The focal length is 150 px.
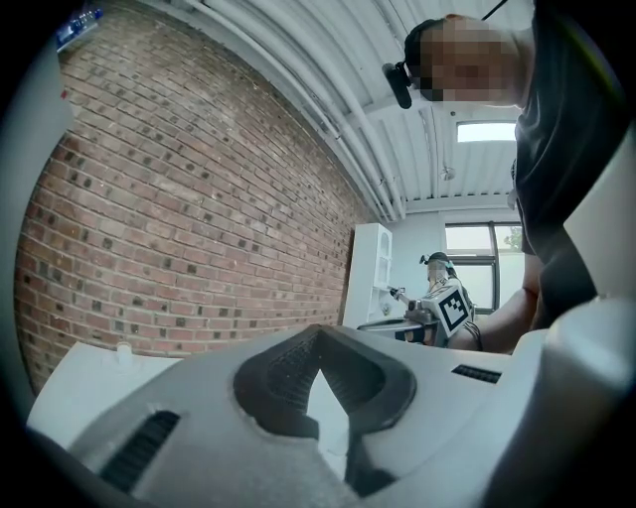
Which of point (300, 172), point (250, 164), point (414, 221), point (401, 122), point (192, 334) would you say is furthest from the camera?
point (414, 221)

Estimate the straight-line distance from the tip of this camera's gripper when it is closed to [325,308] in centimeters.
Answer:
126.7

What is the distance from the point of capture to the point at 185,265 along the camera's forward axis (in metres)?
0.508

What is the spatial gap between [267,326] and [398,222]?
9.005ft

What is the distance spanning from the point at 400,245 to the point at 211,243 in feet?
8.915

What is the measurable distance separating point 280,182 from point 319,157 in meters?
0.588

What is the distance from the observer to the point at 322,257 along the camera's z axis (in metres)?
1.259

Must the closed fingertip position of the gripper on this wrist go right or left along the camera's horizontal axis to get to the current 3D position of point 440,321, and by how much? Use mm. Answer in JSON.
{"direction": "right", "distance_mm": 184}

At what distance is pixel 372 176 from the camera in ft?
5.310

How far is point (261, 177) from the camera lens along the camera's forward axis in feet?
2.619

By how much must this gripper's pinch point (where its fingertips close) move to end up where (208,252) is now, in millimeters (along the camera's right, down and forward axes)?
(-500, -47, 478)

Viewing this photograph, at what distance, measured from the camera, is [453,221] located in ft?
7.235

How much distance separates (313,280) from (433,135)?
208.7 centimetres

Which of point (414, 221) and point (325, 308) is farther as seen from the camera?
point (414, 221)

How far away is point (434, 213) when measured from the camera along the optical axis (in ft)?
7.475

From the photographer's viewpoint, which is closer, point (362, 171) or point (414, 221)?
point (362, 171)

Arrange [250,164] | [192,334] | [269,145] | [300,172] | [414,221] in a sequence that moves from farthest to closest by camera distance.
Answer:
1. [414,221]
2. [300,172]
3. [269,145]
4. [250,164]
5. [192,334]

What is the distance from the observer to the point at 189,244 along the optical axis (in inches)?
20.58

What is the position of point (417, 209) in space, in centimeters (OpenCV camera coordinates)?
(184.4, -76.1, 240.5)

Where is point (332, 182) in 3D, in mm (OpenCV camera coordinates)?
(148, -686, 1402)

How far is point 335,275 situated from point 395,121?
1.802m

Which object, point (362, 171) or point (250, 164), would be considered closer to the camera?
point (250, 164)

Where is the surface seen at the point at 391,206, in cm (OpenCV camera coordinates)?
(114.9, -69.4, 215.6)

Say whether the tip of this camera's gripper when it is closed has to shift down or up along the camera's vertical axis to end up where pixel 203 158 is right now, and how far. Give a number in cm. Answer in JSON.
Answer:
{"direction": "up", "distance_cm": 49.1}

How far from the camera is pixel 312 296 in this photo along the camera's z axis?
3.800 feet

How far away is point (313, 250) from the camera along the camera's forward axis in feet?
3.832

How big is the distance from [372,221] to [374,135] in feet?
4.598
